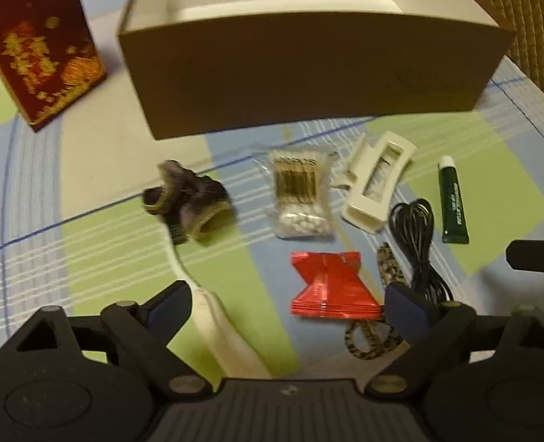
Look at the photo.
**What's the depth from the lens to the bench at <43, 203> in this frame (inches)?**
about 10.5 in

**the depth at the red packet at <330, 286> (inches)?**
about 7.9 in

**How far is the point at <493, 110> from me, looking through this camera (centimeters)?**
about 32.8 cm

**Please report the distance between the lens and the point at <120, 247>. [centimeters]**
about 25.2 cm

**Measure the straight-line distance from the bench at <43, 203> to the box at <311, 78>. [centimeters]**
about 26.4 cm

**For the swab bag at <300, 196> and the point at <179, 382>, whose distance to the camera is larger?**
the swab bag at <300, 196>

